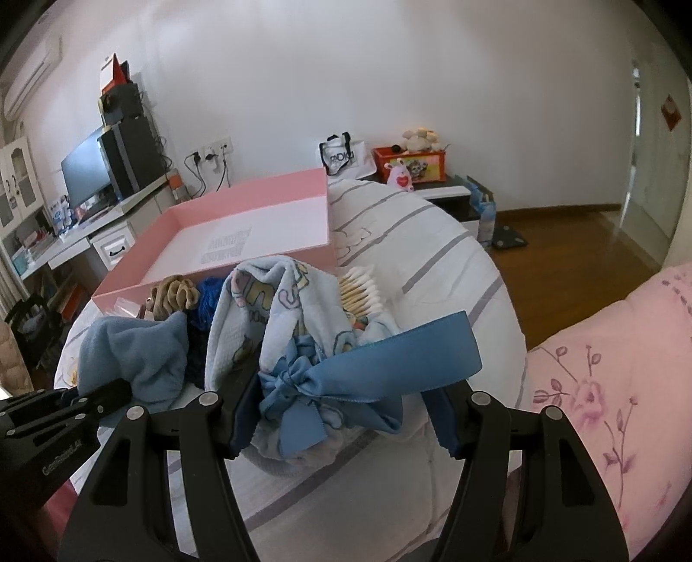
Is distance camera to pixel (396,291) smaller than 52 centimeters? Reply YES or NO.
YES
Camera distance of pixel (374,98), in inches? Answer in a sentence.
In camera coordinates, pixel (374,98) has a depth of 48.9 inches.
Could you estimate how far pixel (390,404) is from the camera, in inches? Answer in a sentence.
From where the picture was taken, pixel (390,404) is about 3.6 inches away.
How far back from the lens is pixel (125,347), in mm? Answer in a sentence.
Pixel (125,347) appears at a camera distance of 146 millimeters.
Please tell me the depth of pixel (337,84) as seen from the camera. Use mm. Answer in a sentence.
Relative to the camera, pixel (337,84) sits at a depth of 1182 millimeters.
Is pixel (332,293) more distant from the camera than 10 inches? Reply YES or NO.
NO
